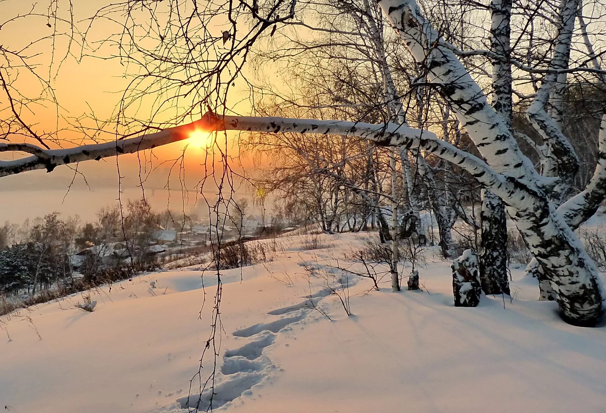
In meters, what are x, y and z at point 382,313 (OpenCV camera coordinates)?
(0.87, 1.18, 3.38)

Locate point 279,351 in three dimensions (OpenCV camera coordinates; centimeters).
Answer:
(-22, 135, 286)

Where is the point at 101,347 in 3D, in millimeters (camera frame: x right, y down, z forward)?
(-2101, 1474, 3221)

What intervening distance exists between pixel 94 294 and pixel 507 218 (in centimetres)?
2052

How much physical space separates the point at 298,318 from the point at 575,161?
3.64 m

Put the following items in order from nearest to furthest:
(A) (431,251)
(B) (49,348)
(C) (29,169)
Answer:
(C) (29,169)
(B) (49,348)
(A) (431,251)

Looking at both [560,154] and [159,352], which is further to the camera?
[560,154]

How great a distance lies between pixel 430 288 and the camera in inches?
166

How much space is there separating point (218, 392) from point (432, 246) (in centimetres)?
880

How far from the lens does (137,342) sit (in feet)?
10.8

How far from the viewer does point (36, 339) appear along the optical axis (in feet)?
12.2

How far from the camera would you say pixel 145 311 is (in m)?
4.23

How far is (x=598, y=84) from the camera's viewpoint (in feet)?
10.1

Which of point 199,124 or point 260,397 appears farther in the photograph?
point 260,397

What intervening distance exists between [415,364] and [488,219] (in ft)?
7.52

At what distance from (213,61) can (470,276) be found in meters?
3.27

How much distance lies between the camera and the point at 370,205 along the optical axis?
3.46 meters

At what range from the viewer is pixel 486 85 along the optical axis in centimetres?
407

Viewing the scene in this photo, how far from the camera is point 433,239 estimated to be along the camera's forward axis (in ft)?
37.3

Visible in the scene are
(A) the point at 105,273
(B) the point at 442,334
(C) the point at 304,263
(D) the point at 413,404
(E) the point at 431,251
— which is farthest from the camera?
(A) the point at 105,273

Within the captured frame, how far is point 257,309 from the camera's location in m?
4.07

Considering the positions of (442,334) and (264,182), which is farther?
(264,182)

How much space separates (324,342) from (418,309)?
115 cm
